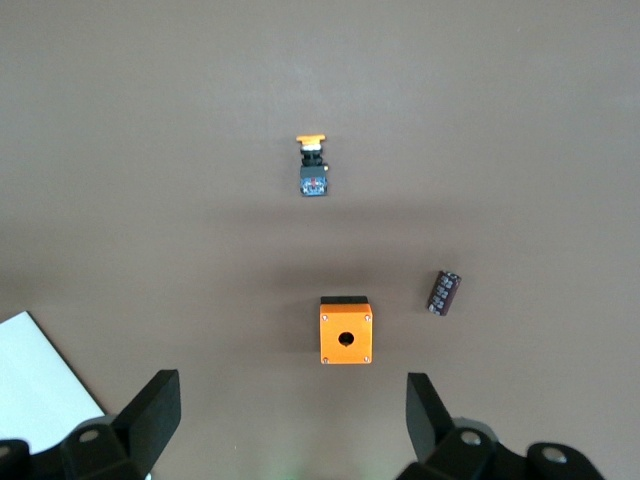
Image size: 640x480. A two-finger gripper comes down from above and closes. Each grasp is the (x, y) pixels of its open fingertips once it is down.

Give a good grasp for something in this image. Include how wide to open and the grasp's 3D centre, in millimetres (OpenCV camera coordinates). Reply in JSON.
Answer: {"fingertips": [[432, 316], [453, 264]], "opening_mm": 86, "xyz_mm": [180, 74, 580]}

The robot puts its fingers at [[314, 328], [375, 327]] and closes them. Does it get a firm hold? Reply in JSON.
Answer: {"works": true}

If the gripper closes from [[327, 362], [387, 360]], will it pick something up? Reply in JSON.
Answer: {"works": false, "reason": "slips"}

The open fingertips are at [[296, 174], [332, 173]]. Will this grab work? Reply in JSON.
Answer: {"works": true}

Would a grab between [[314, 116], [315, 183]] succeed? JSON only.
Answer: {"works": false, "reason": "finger_hits_object"}

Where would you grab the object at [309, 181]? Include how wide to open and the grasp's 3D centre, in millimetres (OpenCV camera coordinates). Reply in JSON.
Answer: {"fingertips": [[293, 166], [334, 164]], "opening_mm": 56, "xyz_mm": [-12, -105, 534]}

